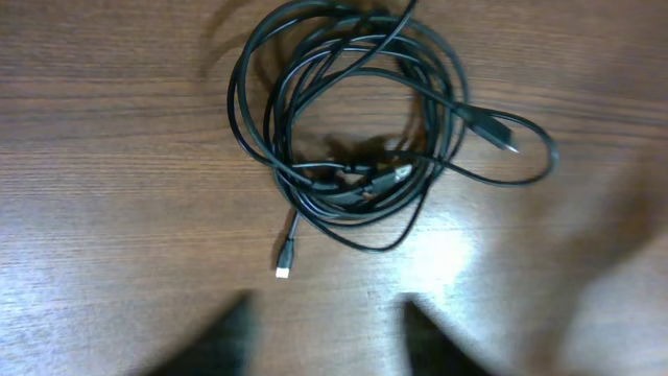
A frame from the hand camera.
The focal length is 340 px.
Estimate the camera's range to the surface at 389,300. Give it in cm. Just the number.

26.2

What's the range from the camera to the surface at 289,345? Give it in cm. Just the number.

25.3

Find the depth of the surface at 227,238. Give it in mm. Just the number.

215

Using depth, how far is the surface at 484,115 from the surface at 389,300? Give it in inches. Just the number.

6.1

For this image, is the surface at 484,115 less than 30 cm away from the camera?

Yes

